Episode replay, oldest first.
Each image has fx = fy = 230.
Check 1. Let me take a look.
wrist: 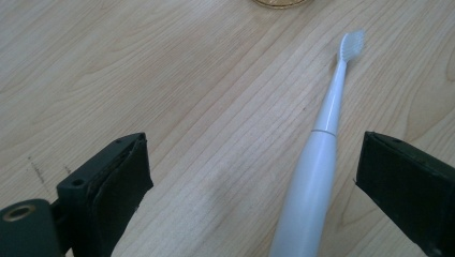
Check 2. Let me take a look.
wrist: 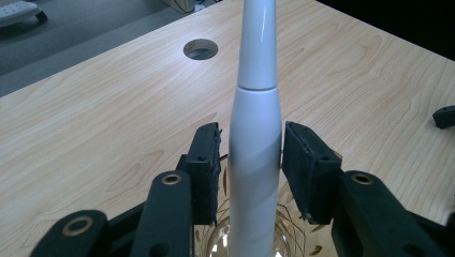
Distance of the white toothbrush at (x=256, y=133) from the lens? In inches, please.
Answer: Around 3.3 inches.
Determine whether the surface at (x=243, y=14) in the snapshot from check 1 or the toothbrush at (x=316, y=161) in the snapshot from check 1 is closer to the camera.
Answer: The toothbrush at (x=316, y=161) in the snapshot from check 1.
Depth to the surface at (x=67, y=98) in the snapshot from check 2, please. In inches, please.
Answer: Around 10.6 inches.
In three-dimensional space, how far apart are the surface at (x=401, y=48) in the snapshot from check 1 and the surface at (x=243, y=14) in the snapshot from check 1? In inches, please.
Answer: Around 5.1 inches.
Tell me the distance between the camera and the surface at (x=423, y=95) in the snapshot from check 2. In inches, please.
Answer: Around 11.3 inches.
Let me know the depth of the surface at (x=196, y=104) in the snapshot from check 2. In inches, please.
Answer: Around 10.6 inches.
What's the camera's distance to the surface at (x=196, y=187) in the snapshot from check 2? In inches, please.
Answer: Around 2.9 inches.
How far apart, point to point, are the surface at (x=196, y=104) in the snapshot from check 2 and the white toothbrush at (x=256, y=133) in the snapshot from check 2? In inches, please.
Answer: Around 7.6 inches.
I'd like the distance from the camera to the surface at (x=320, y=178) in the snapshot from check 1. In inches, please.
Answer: Around 5.3 inches.
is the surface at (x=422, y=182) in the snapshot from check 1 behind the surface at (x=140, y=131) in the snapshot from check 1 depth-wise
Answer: No.
